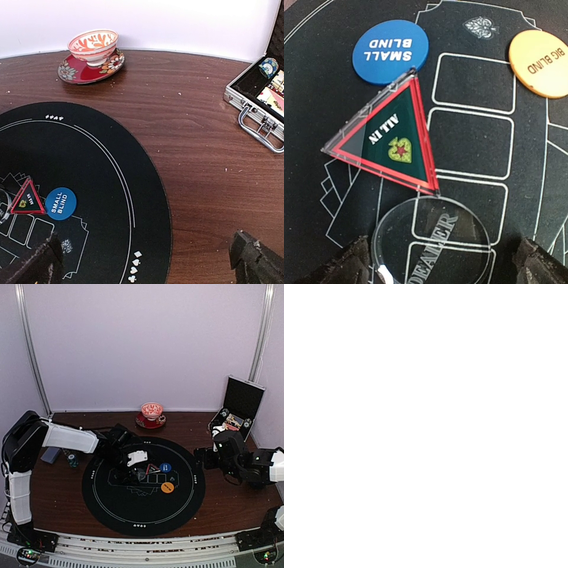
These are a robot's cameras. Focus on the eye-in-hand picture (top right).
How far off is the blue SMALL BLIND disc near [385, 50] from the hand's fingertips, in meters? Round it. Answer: About 0.12 meters
